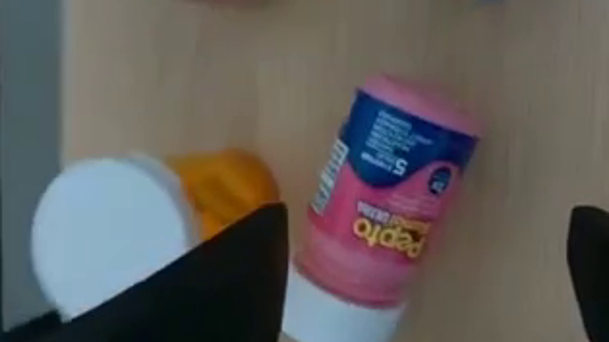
Judging by eye, the spot at 569,76 is 0.18 m from the camera.
Depth-wise, of the spot at 207,122 and the pink bottle at 377,219, the nearer is the pink bottle at 377,219.
The z-distance from the camera to the spot at 377,327 is 0.18 m.
The distance from the pink bottle at 377,219 to the spot at 569,76 is 0.07 m.
Of the spot at 399,49 and the spot at 277,313, the one nearer the lens is the spot at 277,313.
Measured from the camera, the spot at 521,87 is 0.19 m away.
The camera is separated from the spot at 490,28 by 0.19 m.
